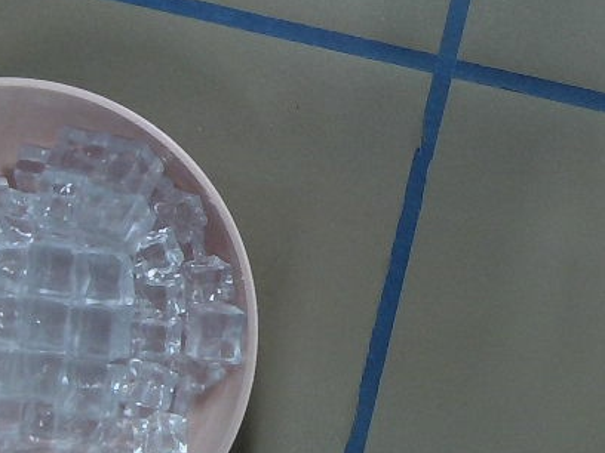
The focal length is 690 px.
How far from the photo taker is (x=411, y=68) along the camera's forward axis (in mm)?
364

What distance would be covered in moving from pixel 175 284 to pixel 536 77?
0.706 feet

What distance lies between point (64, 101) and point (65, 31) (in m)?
0.109

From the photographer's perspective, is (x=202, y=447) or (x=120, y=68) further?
(x=120, y=68)

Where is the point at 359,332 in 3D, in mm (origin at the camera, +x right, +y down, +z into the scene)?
(31, 57, 366)

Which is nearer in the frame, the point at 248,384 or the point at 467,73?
the point at 248,384

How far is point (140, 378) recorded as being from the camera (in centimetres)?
32.4

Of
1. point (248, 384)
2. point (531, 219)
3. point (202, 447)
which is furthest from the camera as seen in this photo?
point (531, 219)

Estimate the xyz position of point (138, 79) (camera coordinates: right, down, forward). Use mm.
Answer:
(-88, -79, 375)

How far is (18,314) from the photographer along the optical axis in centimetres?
32.2

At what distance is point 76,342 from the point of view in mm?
321

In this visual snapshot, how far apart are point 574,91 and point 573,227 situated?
7.3 cm

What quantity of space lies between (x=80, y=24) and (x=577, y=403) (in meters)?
0.335

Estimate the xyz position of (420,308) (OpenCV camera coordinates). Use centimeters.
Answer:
(6.3, 4.4, 36.3)

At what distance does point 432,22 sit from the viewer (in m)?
0.363

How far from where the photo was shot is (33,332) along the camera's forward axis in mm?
322

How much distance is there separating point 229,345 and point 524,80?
20.6 cm

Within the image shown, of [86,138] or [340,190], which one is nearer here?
[86,138]

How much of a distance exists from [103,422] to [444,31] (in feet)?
0.853

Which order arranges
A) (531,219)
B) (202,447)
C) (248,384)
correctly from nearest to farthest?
(248,384) < (202,447) < (531,219)

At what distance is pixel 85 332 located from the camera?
32.0cm

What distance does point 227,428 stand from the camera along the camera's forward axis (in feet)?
0.949

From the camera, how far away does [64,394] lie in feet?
1.061
